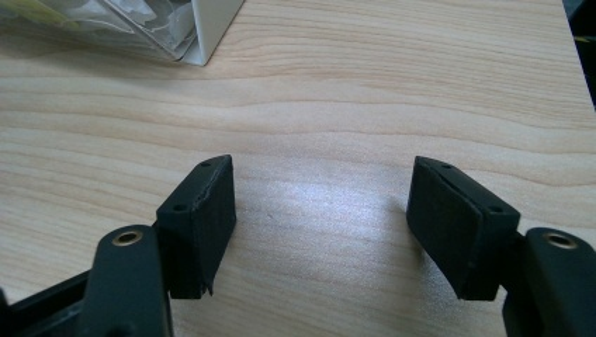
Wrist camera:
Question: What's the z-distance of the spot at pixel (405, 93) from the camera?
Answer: around 13.5 centimetres

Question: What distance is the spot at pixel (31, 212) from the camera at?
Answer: around 10.7 centimetres

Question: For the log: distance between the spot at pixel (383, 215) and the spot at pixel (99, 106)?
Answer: around 12.5 centimetres

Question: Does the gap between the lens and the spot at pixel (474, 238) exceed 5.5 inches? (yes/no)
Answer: no

